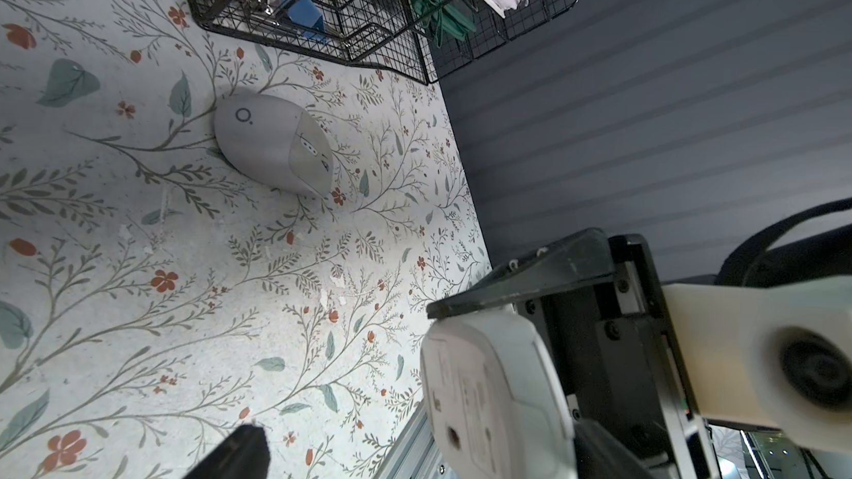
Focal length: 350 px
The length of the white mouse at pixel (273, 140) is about 9.5 cm.
